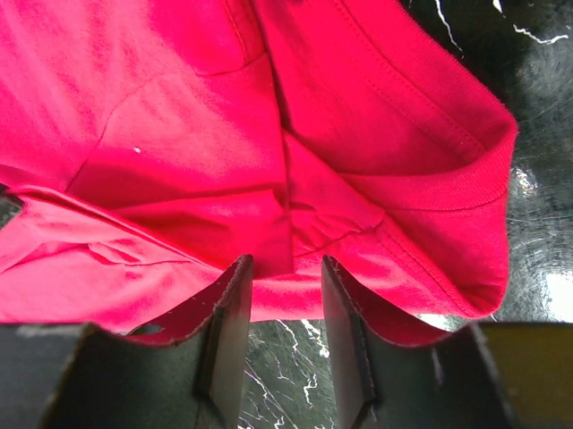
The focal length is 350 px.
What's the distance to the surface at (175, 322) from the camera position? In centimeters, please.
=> 8.0 centimeters.
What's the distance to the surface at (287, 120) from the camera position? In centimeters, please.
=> 13.1 centimeters.
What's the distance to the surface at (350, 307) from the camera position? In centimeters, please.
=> 9.1 centimeters.
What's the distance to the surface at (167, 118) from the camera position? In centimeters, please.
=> 14.6 centimeters.
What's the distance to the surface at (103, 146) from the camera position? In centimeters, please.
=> 17.6 centimeters.
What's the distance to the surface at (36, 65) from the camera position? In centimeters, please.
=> 16.2 centimeters.
